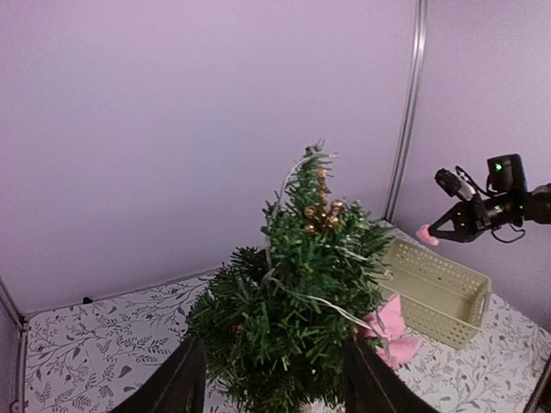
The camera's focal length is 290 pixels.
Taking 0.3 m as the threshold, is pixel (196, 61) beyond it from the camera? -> yes
